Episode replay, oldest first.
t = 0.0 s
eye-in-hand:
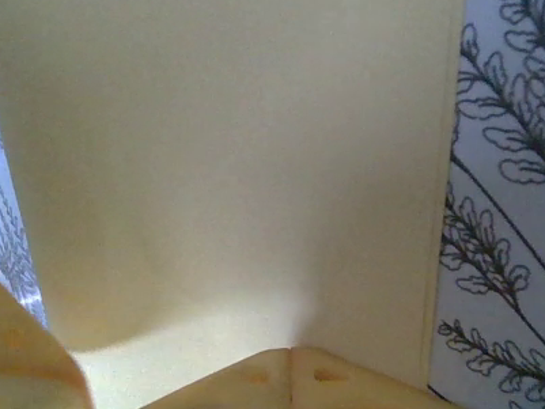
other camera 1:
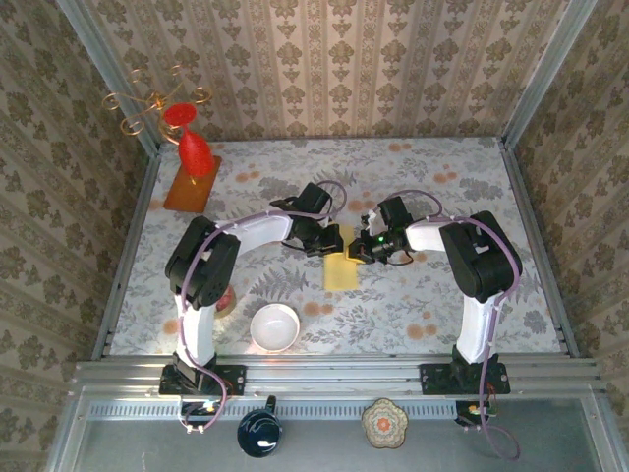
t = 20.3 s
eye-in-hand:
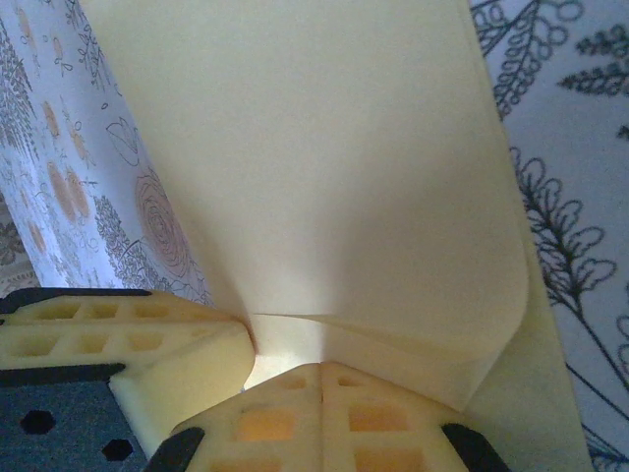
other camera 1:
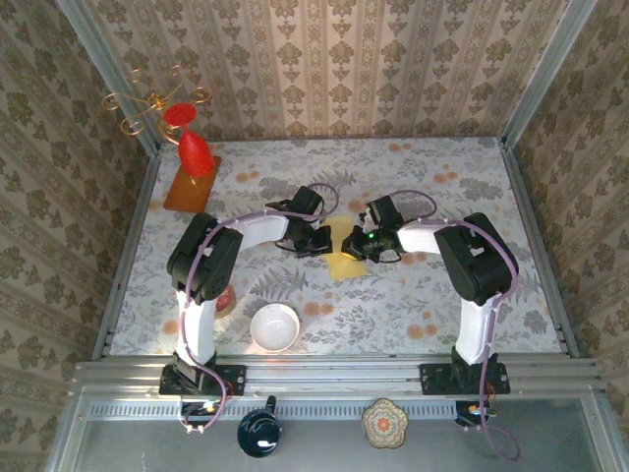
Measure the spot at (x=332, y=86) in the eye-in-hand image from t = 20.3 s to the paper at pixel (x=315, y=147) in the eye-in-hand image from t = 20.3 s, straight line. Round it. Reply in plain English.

approx 1 centimetre

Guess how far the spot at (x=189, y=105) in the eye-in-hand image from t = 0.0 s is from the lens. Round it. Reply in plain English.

About 10 centimetres.

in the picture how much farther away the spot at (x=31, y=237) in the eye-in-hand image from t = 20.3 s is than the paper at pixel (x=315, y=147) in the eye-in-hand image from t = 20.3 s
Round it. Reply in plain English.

by 36 centimetres

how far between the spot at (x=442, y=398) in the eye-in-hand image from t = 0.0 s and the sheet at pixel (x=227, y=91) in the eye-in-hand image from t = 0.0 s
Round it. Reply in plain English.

Around 6 centimetres.

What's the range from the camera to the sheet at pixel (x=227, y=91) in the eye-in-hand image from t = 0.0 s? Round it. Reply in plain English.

Around 9 centimetres.

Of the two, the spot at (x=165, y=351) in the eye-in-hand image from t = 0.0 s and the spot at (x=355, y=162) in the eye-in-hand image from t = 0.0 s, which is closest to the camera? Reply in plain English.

The spot at (x=355, y=162) in the eye-in-hand image from t = 0.0 s, it seems.

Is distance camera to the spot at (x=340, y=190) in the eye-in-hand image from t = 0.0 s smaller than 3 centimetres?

No.

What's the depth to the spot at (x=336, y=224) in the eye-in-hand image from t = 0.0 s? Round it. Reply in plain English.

Approximately 8 centimetres.

